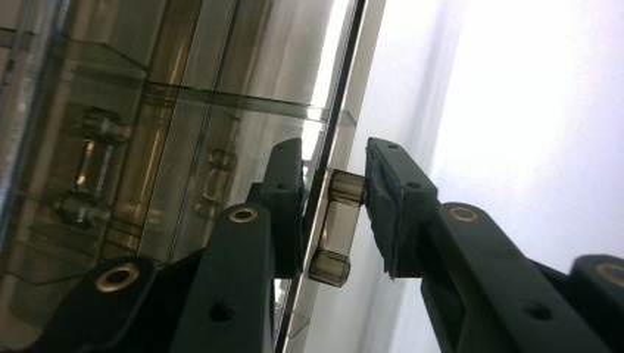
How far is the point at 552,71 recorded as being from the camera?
0.474ft

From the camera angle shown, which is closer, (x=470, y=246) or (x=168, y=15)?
(x=470, y=246)

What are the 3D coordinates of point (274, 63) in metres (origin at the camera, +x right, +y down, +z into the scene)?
(-0.021, -0.063, 0.178)

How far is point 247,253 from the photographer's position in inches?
2.51

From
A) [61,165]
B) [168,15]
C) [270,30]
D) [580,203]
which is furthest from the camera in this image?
[270,30]

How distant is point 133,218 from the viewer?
0.118 metres

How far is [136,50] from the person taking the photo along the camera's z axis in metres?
0.106

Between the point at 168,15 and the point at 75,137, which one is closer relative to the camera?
the point at 75,137

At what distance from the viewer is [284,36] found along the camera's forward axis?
0.584 feet

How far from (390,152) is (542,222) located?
9.2 centimetres

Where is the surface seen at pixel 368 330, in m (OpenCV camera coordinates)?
(0.028, 0.076, 0.157)

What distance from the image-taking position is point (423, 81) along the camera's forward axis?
158 millimetres

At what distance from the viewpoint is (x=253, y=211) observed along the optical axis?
0.254ft

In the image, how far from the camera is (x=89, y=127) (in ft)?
0.303

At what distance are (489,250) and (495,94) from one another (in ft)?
0.375

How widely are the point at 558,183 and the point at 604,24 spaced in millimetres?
73

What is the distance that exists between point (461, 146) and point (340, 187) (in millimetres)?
81

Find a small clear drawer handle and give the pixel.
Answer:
(337, 228)
